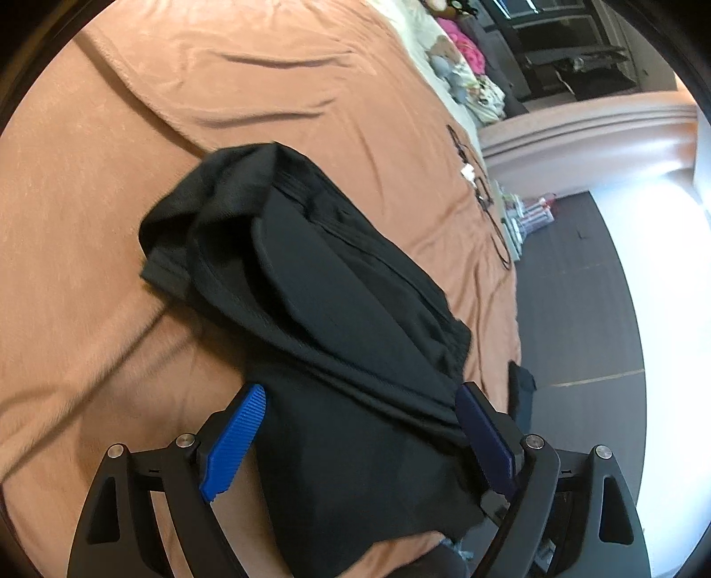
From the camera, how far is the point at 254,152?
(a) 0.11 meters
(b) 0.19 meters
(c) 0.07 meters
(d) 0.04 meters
(a) 0.11 meters
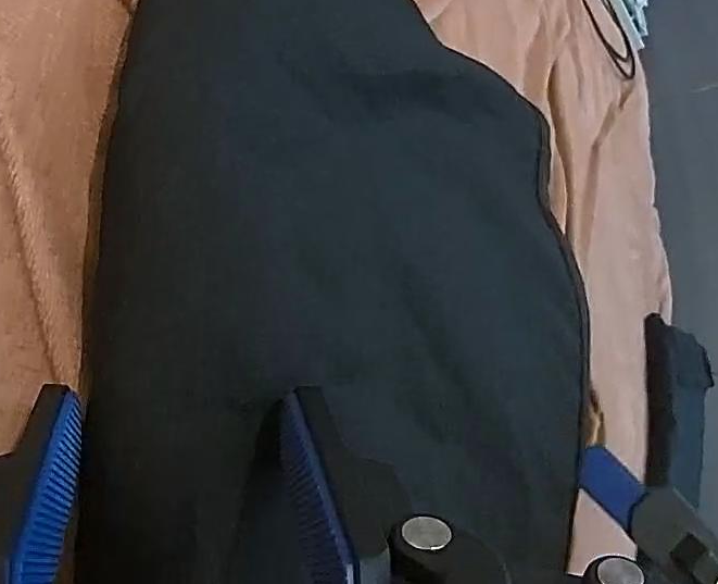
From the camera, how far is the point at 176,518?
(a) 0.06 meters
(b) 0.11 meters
(b) 0.11 meters
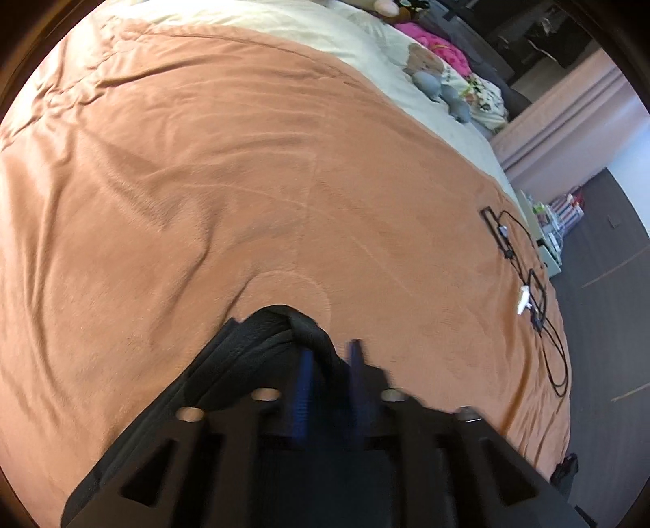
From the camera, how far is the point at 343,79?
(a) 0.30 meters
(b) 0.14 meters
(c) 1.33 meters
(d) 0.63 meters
(a) 0.30 meters
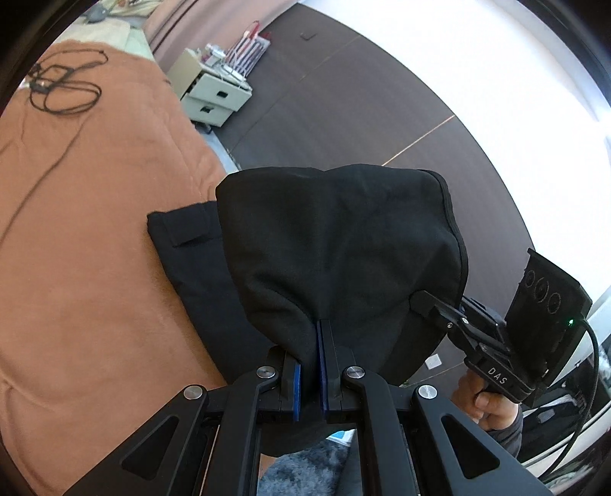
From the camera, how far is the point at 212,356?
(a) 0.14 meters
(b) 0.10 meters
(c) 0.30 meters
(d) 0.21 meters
(d) 0.21 meters
